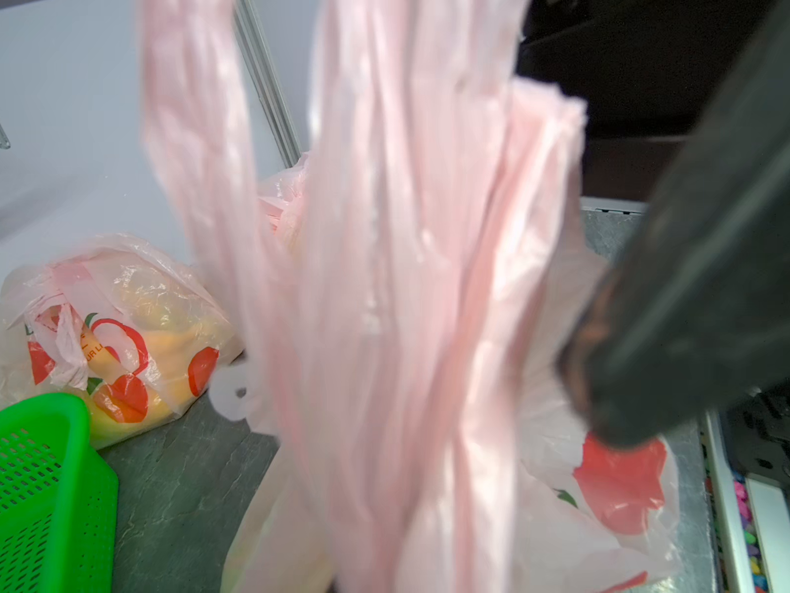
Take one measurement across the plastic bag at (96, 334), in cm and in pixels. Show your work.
Actual size ≈ 19.1 cm
Edges: (66, 258), (136, 434)
Apparent size = √((136 - 66)² + (434 - 258)²) = 189 px
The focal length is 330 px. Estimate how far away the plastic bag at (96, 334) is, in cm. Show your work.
Depth = focal length · actual size / apparent size = 330 · 19.1 / 189 = 33.3 cm
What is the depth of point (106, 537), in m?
0.282
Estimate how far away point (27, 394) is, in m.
0.321
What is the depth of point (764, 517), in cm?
24.9
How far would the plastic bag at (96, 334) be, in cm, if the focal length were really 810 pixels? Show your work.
Depth = focal length · actual size / apparent size = 810 · 19.1 / 189 = 81.9 cm
